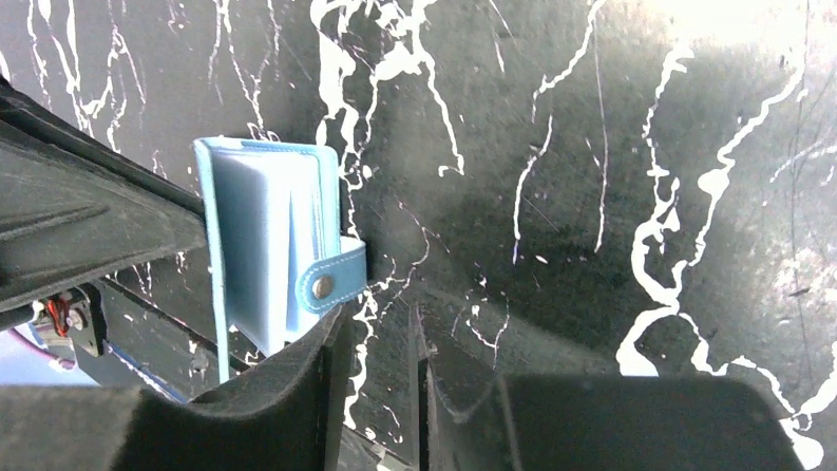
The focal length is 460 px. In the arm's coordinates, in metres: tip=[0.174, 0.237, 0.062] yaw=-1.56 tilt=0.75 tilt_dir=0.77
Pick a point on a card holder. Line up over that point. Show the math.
Card holder: pixel (287, 264)
Going straight down, the gripper lands at: (446, 266)
Gap right in the image ≈ -0.072 m
Gap up in the image ≈ -0.008 m
Image right, in the arm's axes = (cos(yaw), sin(yaw)) = (cos(-1.56), sin(-1.56)) = (0.011, -1.000)
Image up, in the arm's axes = (-sin(yaw), cos(yaw)) = (1.000, 0.011)
Move = gap right * image right + gap up * image up = -0.072 * (0.011, -1.000) + (-0.008) * (1.000, 0.011) = (-0.009, 0.072) m
Target = tip + move = (0.174, 0.237) + (-0.009, 0.072) = (0.165, 0.309) m
Length of the move = sqrt((-0.009)^2 + 0.072^2) = 0.073 m
Lined up before moving (within 0.02 m)? 0.073 >= 0.02, so no
